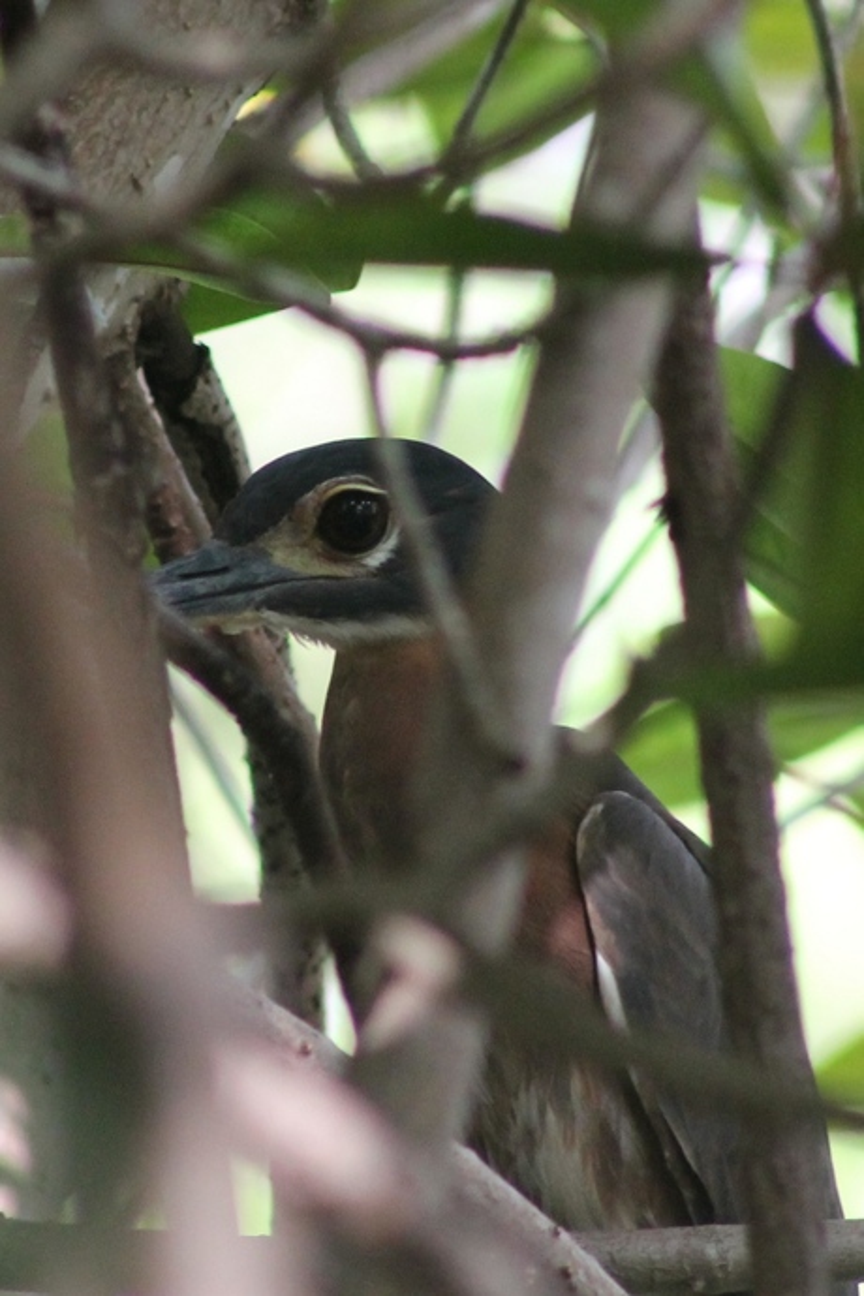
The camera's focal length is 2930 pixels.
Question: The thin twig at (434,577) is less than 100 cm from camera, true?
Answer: Yes.

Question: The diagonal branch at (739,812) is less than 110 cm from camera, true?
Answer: Yes.

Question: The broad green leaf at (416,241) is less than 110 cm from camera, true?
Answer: Yes.

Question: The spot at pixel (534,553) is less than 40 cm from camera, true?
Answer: No.

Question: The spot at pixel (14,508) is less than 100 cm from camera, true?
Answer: Yes.

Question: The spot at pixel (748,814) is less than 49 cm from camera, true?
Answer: No.

